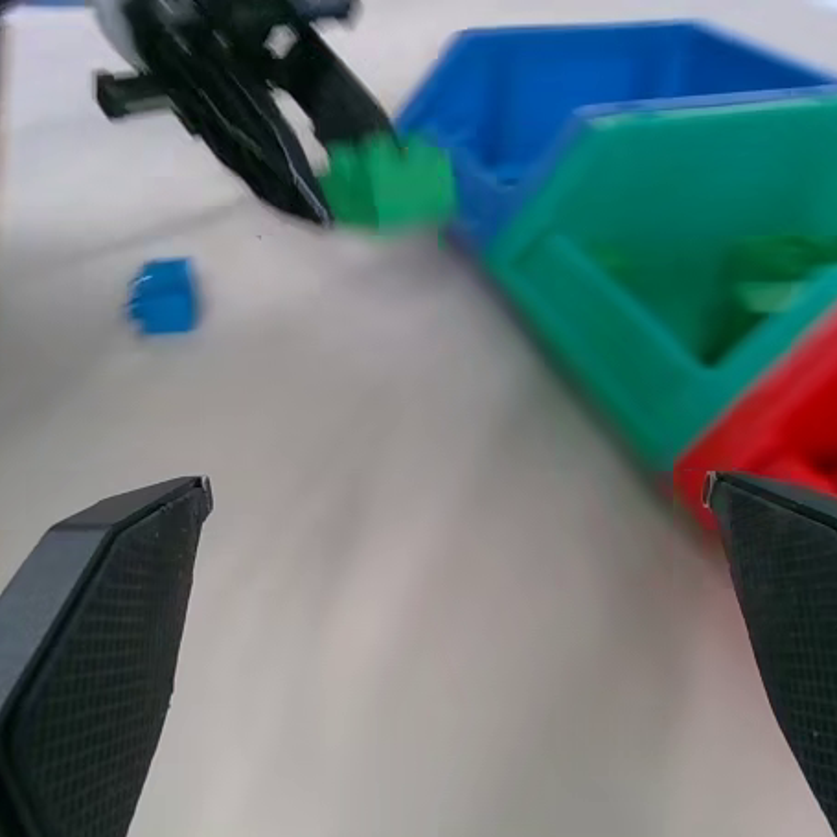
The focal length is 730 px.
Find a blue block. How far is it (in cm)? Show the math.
Position in the image: (166, 295)
Edges: (163, 260), (163, 333)
Apparent span = 333 - 260 = 73 px
Physical span ~ 3.0 cm
Depth = focal length * physical span / apparent span = 730 * 3.0 / 73 = 30.0 cm
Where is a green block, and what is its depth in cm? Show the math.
Position in the image: (387, 184)
Edges: (325, 189), (453, 177)
Apparent span = sqrt((453 - 325)**2 + (189 - 177)**2) = 129 px
Physical span ~ 4.2 cm
Depth = focal length * physical span / apparent span = 730 * 4.2 / 129 = 23.8 cm
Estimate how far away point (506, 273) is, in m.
0.269
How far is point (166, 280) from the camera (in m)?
0.282
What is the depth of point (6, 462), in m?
0.233
